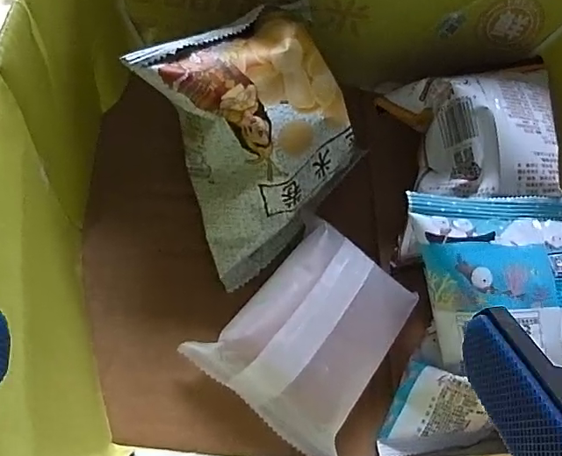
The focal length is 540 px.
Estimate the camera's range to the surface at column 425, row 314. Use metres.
0.297
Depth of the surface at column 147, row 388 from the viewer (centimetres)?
24.1
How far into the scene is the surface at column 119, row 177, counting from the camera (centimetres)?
28.3
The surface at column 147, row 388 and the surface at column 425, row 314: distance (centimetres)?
15.5
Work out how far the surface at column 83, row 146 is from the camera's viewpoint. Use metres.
0.261
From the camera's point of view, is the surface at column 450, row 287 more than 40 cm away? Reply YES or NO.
NO
